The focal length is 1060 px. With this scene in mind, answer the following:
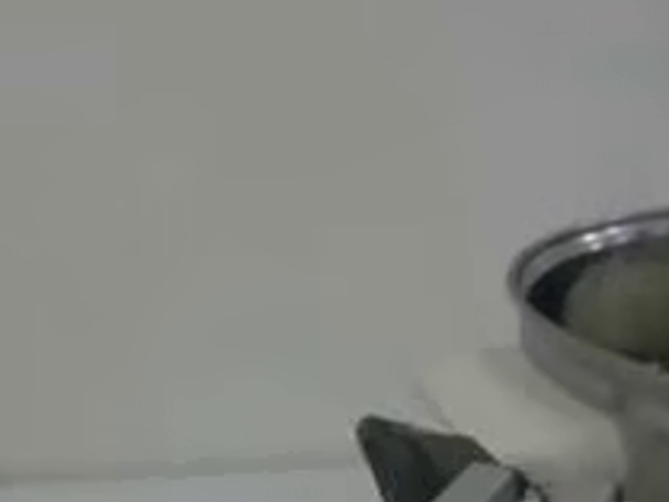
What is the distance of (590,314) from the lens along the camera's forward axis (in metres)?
0.482

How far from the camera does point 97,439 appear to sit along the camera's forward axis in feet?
2.373

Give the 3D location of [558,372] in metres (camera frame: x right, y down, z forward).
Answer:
(0.072, 0.040, 0.377)

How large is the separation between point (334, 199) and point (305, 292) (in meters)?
0.066

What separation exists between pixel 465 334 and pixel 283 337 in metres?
0.123

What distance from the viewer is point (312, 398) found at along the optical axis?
741 mm

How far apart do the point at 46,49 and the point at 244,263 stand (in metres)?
0.195

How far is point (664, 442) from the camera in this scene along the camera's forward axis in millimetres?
333

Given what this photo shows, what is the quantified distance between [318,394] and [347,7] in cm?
26.1

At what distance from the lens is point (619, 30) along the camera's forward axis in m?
0.721

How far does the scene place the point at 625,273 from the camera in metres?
0.493

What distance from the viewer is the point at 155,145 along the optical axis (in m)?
0.688

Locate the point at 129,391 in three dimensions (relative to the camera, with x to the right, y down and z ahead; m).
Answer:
(-0.141, 0.097, 0.720)

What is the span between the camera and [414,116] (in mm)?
711

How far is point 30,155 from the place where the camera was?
67.5 cm

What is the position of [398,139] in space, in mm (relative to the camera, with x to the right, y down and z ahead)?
(39, -74, 713)

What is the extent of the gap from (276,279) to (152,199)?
100mm

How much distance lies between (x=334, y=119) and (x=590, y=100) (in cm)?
16.7
